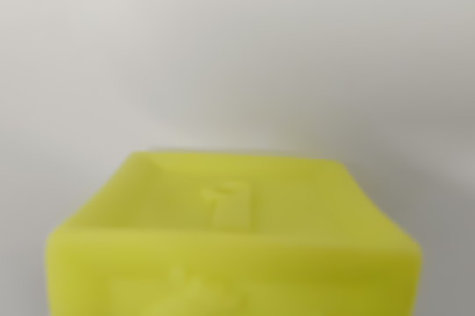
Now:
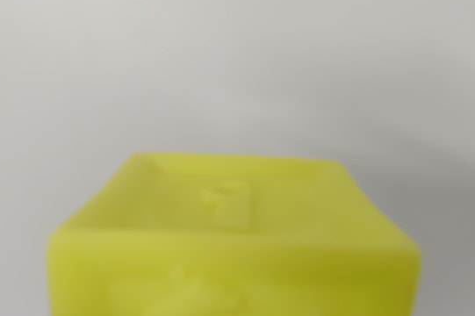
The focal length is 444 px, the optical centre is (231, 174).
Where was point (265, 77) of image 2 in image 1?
[302, 111]
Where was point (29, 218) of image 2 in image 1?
out of view
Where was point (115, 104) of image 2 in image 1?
out of view
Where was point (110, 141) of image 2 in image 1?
out of view
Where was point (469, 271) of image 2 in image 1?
out of view
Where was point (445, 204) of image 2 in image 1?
out of view
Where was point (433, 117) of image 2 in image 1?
out of view
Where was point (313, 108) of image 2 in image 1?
[404, 175]
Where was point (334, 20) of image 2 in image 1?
out of view
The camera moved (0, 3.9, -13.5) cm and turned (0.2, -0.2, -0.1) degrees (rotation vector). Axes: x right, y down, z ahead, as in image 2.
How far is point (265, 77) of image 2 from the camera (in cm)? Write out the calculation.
Same point in image 1: (302, 111)
Lens distortion: small
Without the rotation = (302, 111) rotated by (-0.2, 0.2, 0.1) degrees = (304, 113)
Shift in x = 304 - 265 = 39 px
Pixels from centre = 304 - 231 = 73 px
Depth = (focal length × move right - pixels from centre × move ahead) / shift = (444 × 0 - 73 × (-13.5)) / 39 = (0 - (-985.5)) / 39 = 985.5 / 39 = 25.3 cm
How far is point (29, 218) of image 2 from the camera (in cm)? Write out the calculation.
Same point in image 1: out of view, so can't triangulate
Estimated depth ≈ 27.8 cm
